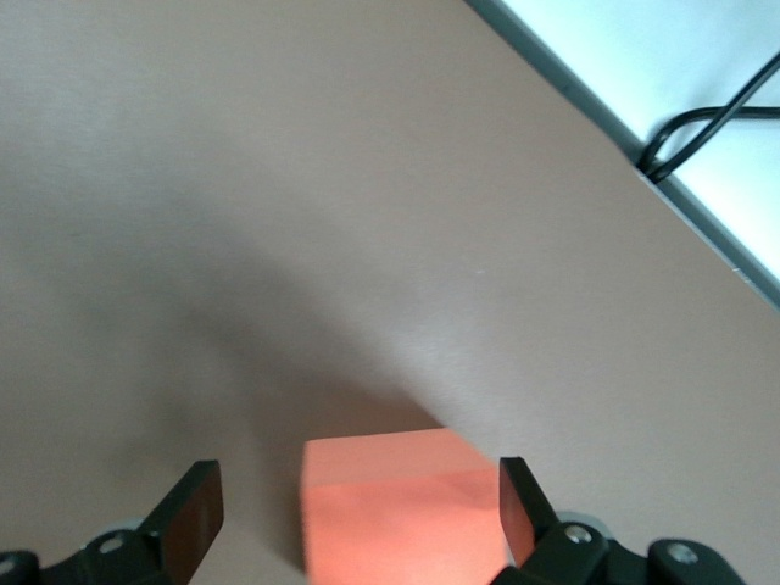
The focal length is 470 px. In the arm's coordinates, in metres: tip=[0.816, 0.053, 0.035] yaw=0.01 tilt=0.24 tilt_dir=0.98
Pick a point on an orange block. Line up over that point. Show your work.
Orange block: at (399, 505)
Spot straight below the gripper: (361, 466)
Error right in the picture ≈ 0.010 m
Error up in the picture ≈ -0.007 m
Picture right, in the arm's axes = (cos(yaw), sin(yaw)) = (cos(0.01), sin(0.01)) = (1.000, 0.010)
Picture up, in the arm's axes = (-sin(yaw), cos(yaw)) = (-0.010, 1.000)
Move = error right * picture right + error up * picture up = 0.010 * (1.000, 0.010) + (-0.007) * (-0.010, 1.000) = (0.010, -0.007) m
Target = tip + move = (0.816, 0.053) + (0.010, -0.007) = (0.826, 0.046) m
Distance to move = sqrt(0.010^2 + (-0.007)^2) = 0.012 m
Lined up before moving (within 0.02 m)? 0.012 < 0.02, so yes
